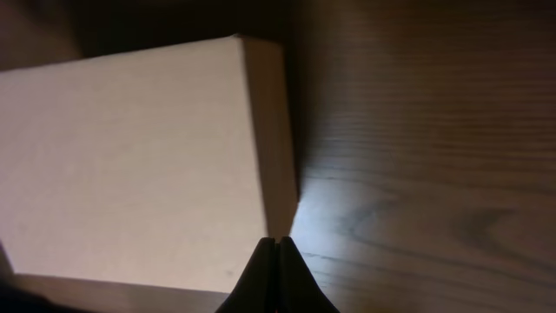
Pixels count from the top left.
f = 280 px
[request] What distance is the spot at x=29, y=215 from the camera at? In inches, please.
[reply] Its depth is about 7.1 in.
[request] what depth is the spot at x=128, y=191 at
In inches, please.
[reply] 6.2 in.
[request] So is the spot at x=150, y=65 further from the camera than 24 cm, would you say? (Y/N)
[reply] N
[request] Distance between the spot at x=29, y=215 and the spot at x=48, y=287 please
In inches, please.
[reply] About 10.8 in, straight-line.
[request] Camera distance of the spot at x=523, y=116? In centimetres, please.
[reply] I'd estimate 18.9 cm.
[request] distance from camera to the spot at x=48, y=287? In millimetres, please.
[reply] Estimated at 371 mm.
